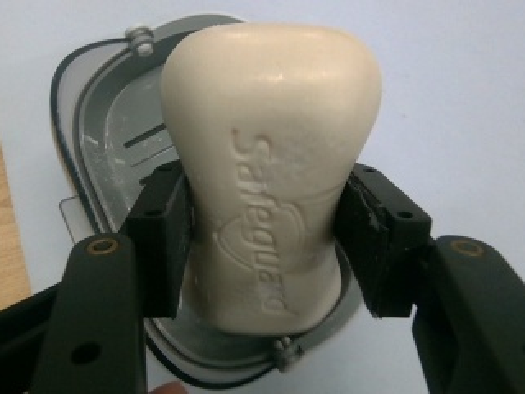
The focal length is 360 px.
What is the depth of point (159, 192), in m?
0.087
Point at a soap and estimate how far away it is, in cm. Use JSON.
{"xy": [271, 86], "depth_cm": 7.7}
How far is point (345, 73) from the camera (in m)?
0.079
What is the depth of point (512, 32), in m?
0.189
